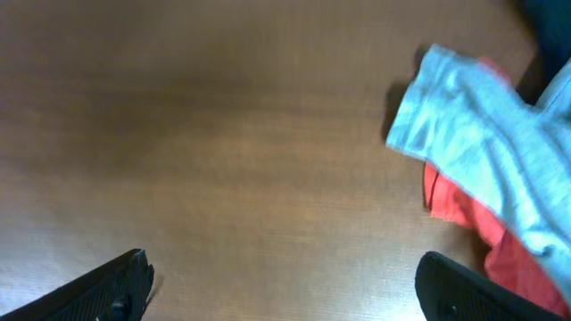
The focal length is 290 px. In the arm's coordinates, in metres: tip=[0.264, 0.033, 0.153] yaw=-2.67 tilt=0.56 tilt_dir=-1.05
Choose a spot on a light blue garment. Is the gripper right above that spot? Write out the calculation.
Light blue garment: pixel (494, 141)
Where the gripper would land: (288, 223)
Offset right in the image ≈ 0.160 m
Offset up in the image ≈ 0.068 m
Image right, in the arm's axes = (cos(yaw), sin(yaw)) = (cos(-2.67), sin(-2.67)) = (-0.891, -0.454)
Image up, in the arm's axes = (-sin(yaw), cos(yaw)) = (0.454, -0.891)
Move = offset right · image right + offset up · image up = 0.160 · (-0.891, -0.454) + 0.068 · (0.454, -0.891) = (-0.112, -0.133) m
Goal = tip + move = (0.264, 0.033) + (-0.112, -0.133) = (0.152, -0.100) m
Length of the move = √((-0.112)² + (-0.133)²) = 0.174 m
Lined up (within 0.02 m)? 0.174 ≥ 0.02, so no
